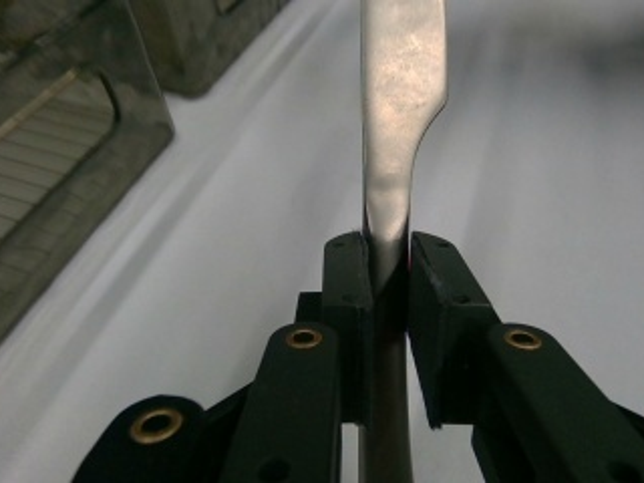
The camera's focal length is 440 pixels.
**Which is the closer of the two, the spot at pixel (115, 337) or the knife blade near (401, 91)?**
The nearer one is the knife blade near (401, 91).

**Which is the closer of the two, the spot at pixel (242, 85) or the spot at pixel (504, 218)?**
The nearer one is the spot at pixel (504, 218).

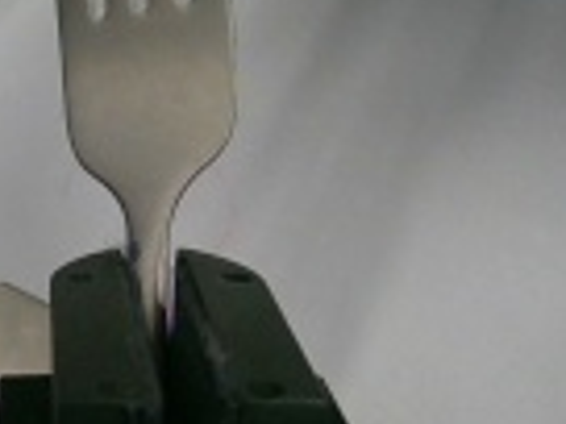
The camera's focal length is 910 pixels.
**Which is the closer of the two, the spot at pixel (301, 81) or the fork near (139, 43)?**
The nearer one is the fork near (139, 43).

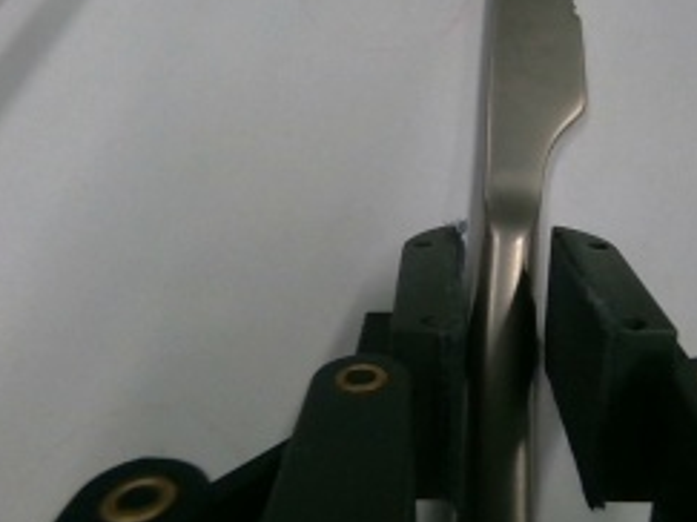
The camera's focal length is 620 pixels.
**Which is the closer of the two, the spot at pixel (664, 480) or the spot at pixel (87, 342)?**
The nearer one is the spot at pixel (664, 480).

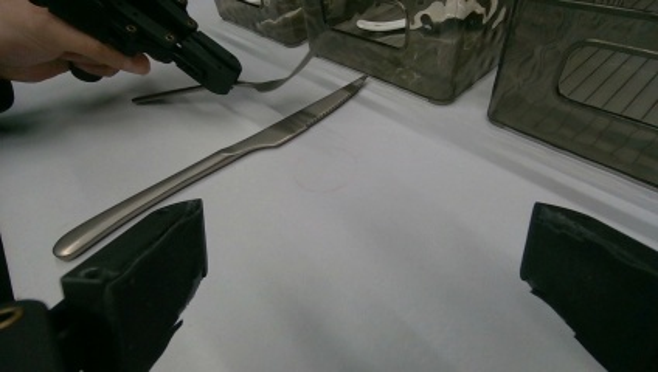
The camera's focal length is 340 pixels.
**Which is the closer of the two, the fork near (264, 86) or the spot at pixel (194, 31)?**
The nearer one is the spot at pixel (194, 31).

